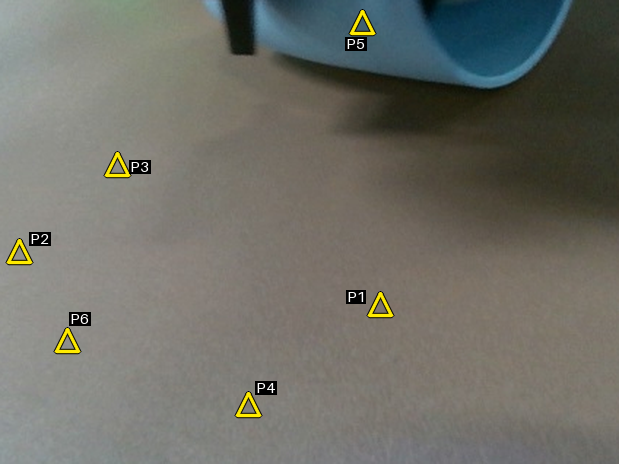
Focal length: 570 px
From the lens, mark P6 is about 16cm away.
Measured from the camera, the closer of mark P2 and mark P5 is mark P5.
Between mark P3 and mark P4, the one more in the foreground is mark P4.
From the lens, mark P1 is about 13cm away.
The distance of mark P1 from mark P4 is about 4cm.
